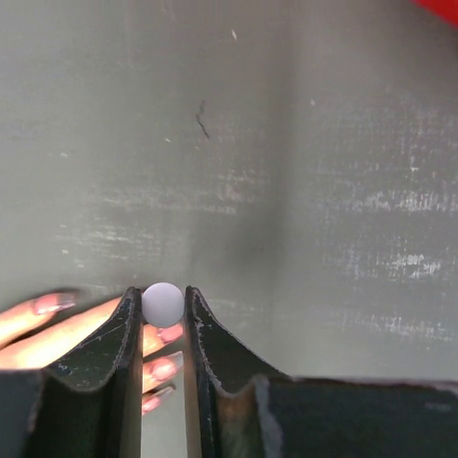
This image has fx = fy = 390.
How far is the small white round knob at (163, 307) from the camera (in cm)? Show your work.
Real span ≈ 1.6 cm
Edge pixels: (163, 282), (163, 327)
Span in the image = 327 - 282 = 45 px
Distance = focal length * real span / span in the image = 390 * 1.6 / 45 = 13.9 cm
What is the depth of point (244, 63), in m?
0.164
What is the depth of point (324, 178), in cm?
16.4
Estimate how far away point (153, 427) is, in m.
0.227
